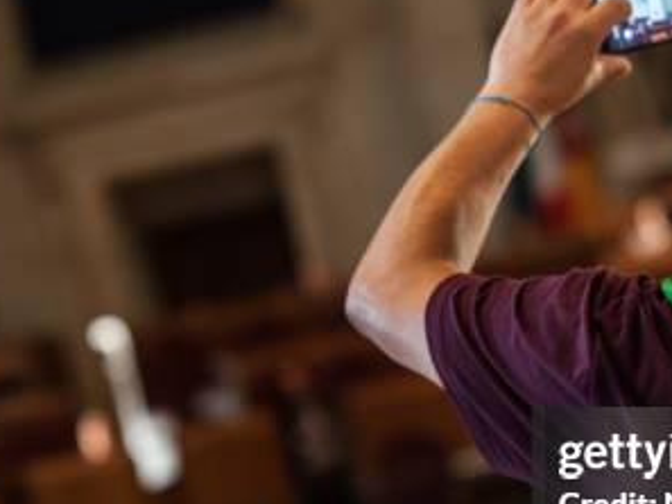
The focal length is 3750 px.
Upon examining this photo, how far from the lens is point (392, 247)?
183 centimetres

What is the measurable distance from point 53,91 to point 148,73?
658 mm

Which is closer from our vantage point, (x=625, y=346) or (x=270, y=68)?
(x=625, y=346)

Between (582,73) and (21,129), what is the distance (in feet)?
73.0

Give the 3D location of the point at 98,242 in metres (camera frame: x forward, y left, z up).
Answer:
(24.48, 1.55, 0.06)

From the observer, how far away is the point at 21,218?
2432cm

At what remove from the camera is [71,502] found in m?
10.4

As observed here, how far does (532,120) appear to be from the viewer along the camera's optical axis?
6.28 ft

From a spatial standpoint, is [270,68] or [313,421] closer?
[313,421]

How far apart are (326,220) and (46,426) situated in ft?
41.4

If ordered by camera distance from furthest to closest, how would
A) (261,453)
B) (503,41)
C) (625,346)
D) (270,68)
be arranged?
(270,68) > (261,453) > (503,41) > (625,346)

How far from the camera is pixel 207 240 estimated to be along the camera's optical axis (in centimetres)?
2515

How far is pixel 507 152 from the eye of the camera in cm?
188

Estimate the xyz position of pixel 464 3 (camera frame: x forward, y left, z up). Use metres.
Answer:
(22.05, -0.76, 1.46)

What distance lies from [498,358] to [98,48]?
22140 mm

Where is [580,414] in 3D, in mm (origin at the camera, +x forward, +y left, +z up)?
(1681, -110, -73)

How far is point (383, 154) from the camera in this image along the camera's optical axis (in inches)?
923

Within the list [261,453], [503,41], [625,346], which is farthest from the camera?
[261,453]

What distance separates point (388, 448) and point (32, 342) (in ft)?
41.0

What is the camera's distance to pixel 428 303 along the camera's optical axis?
176 centimetres

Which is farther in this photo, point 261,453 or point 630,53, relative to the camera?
point 261,453

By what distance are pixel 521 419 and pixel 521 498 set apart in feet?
26.6

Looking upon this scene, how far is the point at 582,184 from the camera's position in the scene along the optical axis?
60.4ft
